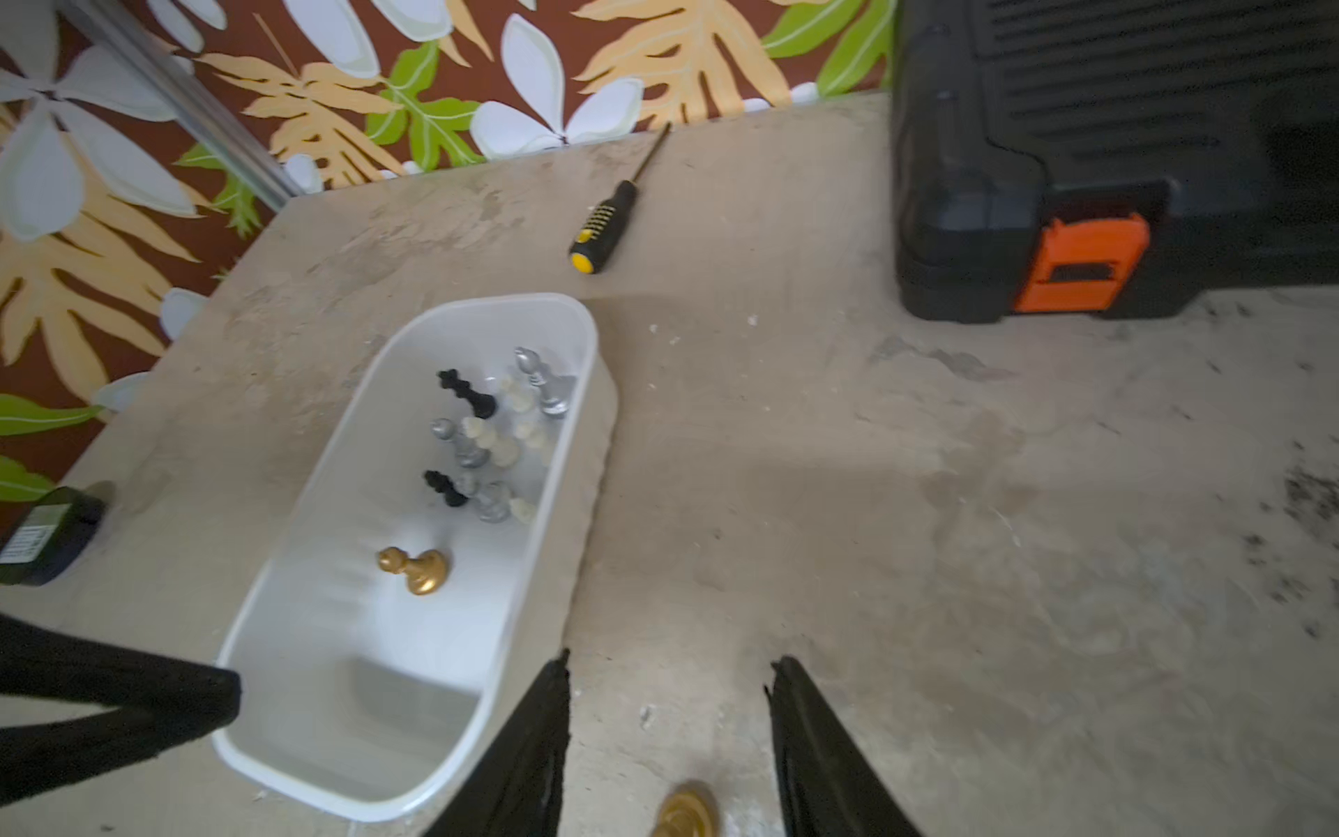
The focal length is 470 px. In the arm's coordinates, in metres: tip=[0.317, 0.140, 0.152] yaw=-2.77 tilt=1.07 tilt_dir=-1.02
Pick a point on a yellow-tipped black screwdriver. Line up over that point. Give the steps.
Yellow-tipped black screwdriver: pixel (602, 231)
Going straight down, the gripper lands at: (765, 720)
Error right in the image: about -0.090 m
Error up in the image: about 0.308 m
Image right, in the arm's axes = (cos(yaw), sin(yaw)) = (cos(-2.77), sin(-2.77)) = (-0.932, -0.363)
Image up, in the arm's axes = (-sin(yaw), cos(yaw)) = (0.363, -0.932)
Move = error right * image right + error up * image up = -0.090 * (-0.932, -0.363) + 0.308 * (0.363, -0.932) = (0.196, -0.254) m
Goal = tip + move = (0.317, 0.140) + (0.196, -0.254) = (0.513, -0.114) m
Length of the move = sqrt(0.196^2 + (-0.254)^2) = 0.321 m
Already lined up (within 0.02 m)? 0.321 >= 0.02, so no
